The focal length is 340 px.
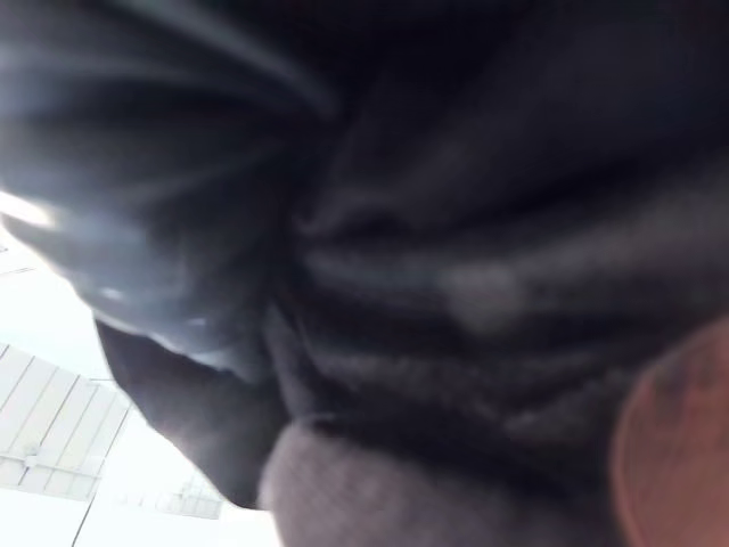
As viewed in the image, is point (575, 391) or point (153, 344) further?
point (153, 344)

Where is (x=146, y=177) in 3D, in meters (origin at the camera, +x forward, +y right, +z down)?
(0.046, -0.028, -0.015)

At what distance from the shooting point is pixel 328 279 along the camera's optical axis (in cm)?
6.0

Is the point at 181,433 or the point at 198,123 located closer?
the point at 198,123

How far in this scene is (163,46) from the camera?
3.8cm

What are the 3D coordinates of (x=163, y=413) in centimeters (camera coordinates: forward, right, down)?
(8.3, -4.6, 3.0)

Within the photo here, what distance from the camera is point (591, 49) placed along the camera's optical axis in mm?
47

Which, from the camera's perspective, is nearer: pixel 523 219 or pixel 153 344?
pixel 523 219

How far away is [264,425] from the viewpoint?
0.265ft

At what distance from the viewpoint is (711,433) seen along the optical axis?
0.154 ft

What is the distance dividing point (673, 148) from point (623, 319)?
0.081 feet

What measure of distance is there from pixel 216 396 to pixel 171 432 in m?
0.015

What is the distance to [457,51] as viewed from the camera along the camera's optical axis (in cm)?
4.8

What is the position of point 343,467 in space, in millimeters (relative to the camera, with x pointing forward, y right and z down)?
(56, -2, 29)

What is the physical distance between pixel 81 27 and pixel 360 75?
0.033 m

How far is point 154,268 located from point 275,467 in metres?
0.040

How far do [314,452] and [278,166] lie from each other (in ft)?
0.157

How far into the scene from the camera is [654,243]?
4.7 cm

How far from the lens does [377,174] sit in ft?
0.180

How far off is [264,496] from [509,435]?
0.045 metres

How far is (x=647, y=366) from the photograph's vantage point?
0.165 ft
